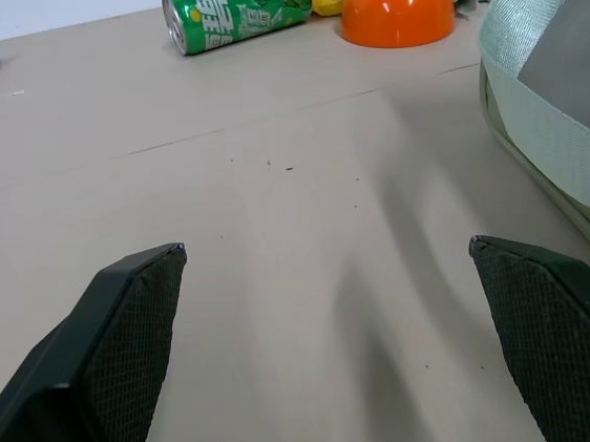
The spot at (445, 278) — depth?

~6.5in

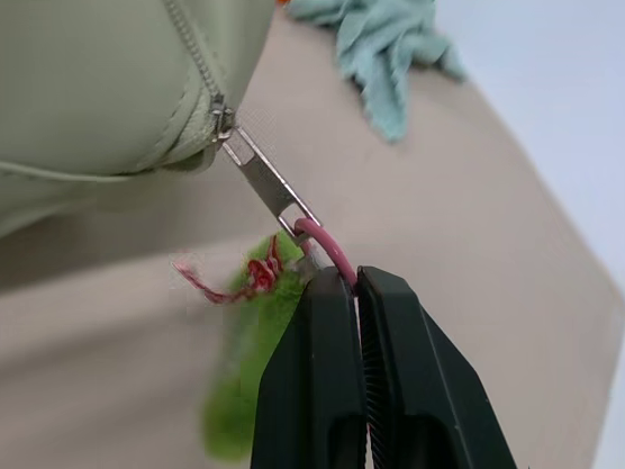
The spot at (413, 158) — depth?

~16.5in

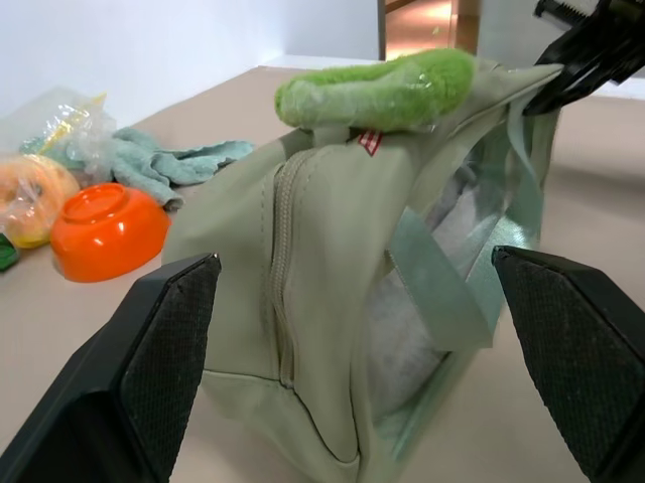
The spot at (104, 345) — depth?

~2.5in

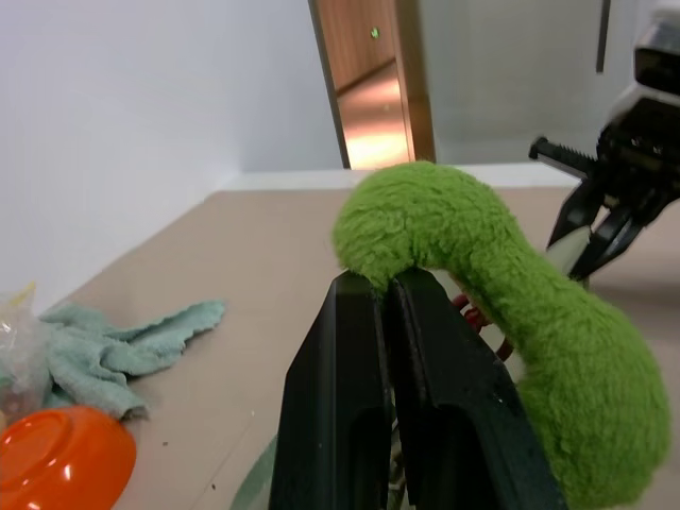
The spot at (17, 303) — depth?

~13.9in

